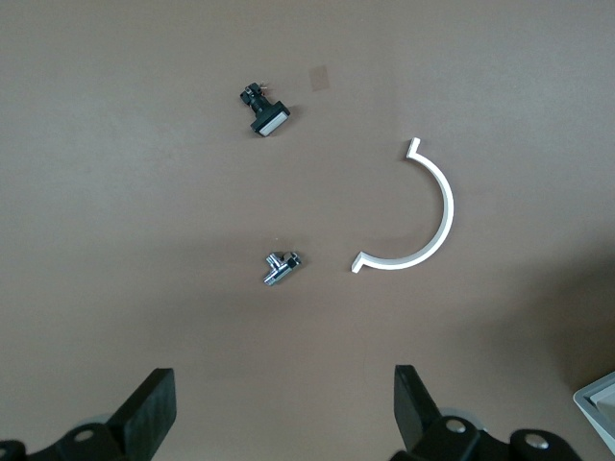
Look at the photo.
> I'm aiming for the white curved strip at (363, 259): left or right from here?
right
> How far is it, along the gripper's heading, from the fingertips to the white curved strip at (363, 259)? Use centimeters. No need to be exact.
34
